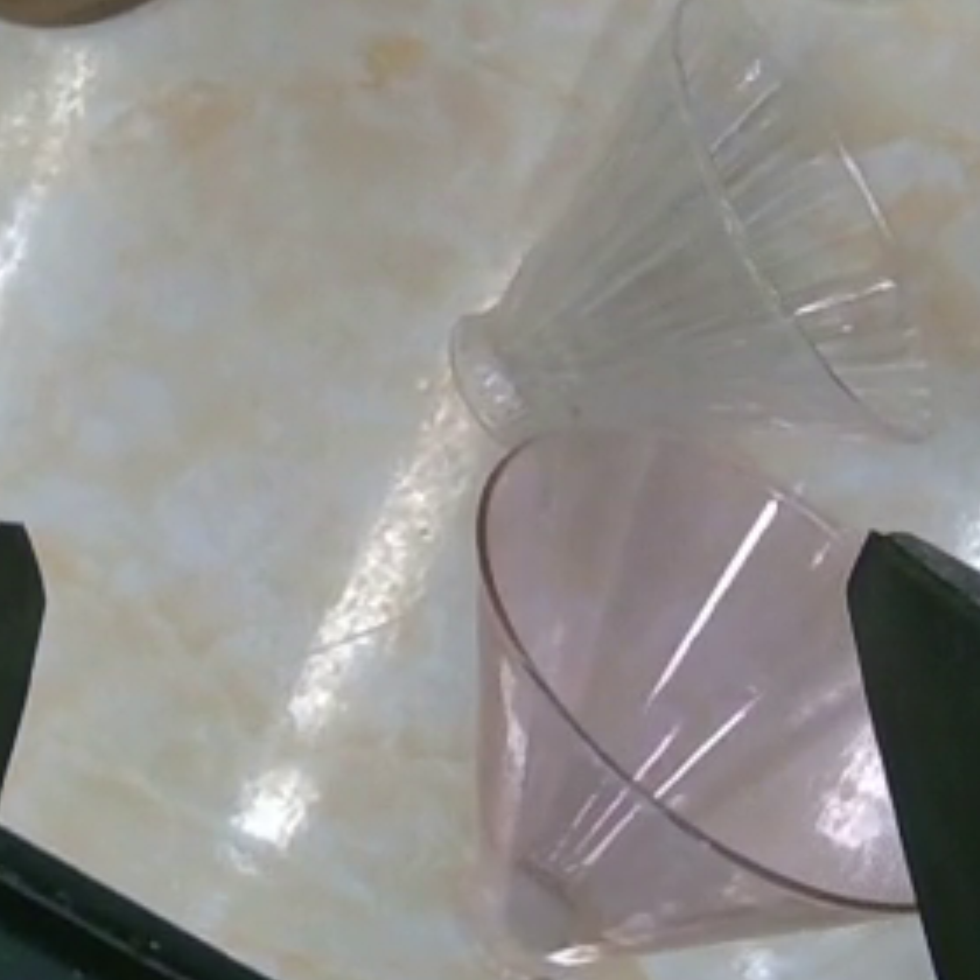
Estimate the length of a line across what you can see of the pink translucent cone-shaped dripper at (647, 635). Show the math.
Actual size ≈ 11.8 cm
Edge pixels: (611, 431), (703, 940)
Apparent size = √((703 - 611)² + (940 - 431)²) = 517 px
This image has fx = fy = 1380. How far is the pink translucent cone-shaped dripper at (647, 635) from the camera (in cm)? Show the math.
Depth = focal length · actual size / apparent size = 1380 · 11.8 / 517 = 31.5 cm
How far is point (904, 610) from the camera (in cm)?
13.3
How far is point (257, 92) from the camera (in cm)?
32.3
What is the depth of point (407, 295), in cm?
31.8
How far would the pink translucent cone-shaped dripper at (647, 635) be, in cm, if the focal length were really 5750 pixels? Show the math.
Depth = focal length · actual size / apparent size = 5750 · 11.8 / 517 = 131.2 cm
